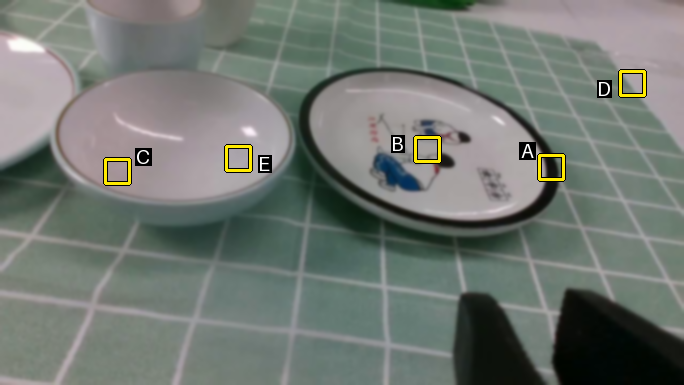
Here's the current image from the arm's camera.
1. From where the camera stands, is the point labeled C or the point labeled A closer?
point labeled C
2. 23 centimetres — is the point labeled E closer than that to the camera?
no
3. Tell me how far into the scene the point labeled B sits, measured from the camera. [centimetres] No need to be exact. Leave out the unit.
34
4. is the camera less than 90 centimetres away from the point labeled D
yes
